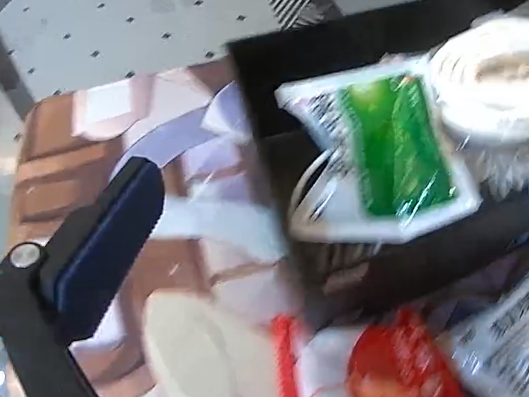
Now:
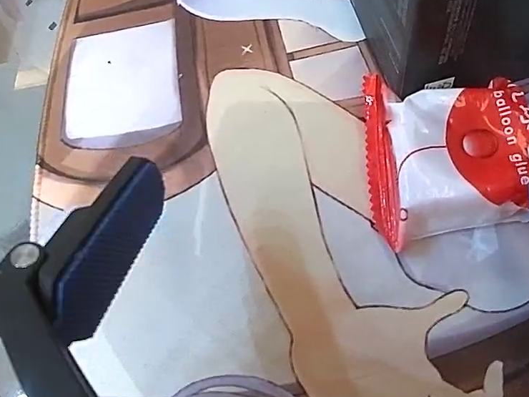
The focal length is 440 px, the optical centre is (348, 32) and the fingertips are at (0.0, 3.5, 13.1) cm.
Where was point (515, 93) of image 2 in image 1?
[416, 330]
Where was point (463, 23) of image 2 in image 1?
[356, 283]
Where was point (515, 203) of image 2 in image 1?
out of view
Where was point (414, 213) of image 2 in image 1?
out of view
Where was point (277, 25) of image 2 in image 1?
[199, 244]
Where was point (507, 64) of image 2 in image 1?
[418, 287]
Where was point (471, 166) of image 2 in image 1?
out of view
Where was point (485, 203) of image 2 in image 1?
out of view
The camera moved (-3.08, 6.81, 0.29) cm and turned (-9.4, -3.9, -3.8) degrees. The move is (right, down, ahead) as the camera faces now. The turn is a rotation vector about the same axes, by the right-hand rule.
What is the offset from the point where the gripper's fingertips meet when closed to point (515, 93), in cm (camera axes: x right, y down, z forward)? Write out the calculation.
Match in image 1: (416, 330)
Lens distortion: too large to triangulate
Depth by eye ≈ 14.6 cm
Right of the camera ≈ 5.9 cm
Down from the camera ≈ 2.1 cm
Offset = (right, down, depth) − fingertips = (5.9, 2.1, 14.6) − (0.0, 3.5, 13.1) = (5.9, -1.4, 1.5) cm
Between the fingers? no
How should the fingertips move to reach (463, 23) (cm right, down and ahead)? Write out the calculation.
Match in image 1: (356, 283)
Lens distortion: too large to triangulate
Depth by eye ≈ 13.8 cm
Right of the camera = (x − centre x) × depth / focal length = (463 − 348) × 13.8 / 440 = 3.6 cm
Down from the camera = (y − centre y) × depth / focal length = (23 − 32) × 13.8 / 440 = -0.3 cm
Offset = (right, down, depth) − fingertips = (3.6, -0.3, 13.8) − (0.0, 3.5, 13.1) = (3.6, -3.8, 0.7) cm
Between the fingers? no
